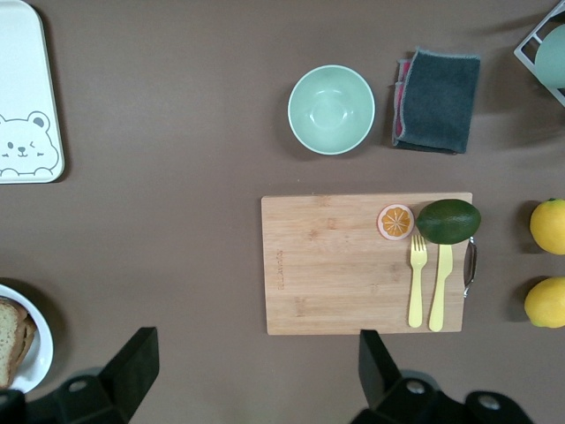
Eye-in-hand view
Query: Where along the depth axis is the cutting board at (x=353, y=265), counting from the camera? Give it in inches. Just the number.
Result: 22.1
Query: the depth at the spot at pixel (x=98, y=52)? Give it in inches. Just the number.
Result: 20.6
Query: How far does the camera sit from the spot at pixel (x=110, y=131)? Give it in inches. Just the number.
Result: 21.5
